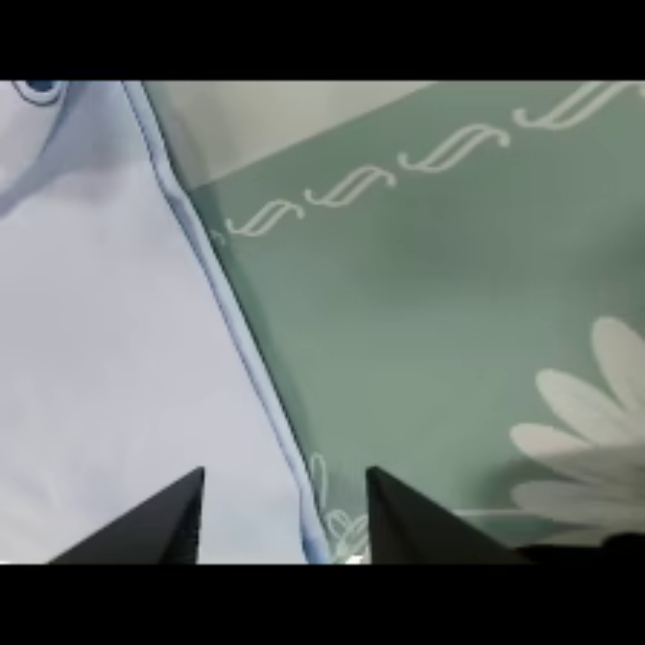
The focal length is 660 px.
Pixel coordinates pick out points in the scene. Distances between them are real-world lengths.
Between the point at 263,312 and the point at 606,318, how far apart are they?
120 mm

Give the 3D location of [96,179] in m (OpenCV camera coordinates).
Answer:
(-0.078, -0.076, 0.281)

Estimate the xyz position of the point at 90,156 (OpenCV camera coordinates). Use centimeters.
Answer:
(-8.0, -8.5, 27.8)

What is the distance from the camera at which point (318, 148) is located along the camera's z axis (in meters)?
0.22

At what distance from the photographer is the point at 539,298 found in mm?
197

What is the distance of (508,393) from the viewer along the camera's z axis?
211 millimetres

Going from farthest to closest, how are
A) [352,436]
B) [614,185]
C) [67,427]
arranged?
[67,427] → [352,436] → [614,185]

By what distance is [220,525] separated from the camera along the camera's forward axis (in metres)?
0.31

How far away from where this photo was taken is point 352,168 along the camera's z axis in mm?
217

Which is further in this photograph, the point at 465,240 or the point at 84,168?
the point at 84,168

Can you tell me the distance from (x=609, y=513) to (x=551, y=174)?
0.10 meters

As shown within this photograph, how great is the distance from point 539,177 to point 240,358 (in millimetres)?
133

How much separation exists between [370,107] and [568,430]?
0.386 ft

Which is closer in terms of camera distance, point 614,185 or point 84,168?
point 614,185

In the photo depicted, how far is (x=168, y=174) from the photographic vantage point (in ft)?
0.85

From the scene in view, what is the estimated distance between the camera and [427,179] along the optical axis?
0.20m

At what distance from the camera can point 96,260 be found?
29.8 cm

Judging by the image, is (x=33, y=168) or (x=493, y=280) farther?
(x=33, y=168)

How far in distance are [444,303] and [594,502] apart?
0.254 ft

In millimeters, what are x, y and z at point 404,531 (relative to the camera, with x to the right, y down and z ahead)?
(30, 41, 157)

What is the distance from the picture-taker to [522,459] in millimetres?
215

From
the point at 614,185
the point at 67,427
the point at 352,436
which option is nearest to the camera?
the point at 614,185

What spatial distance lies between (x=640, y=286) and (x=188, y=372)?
178 millimetres
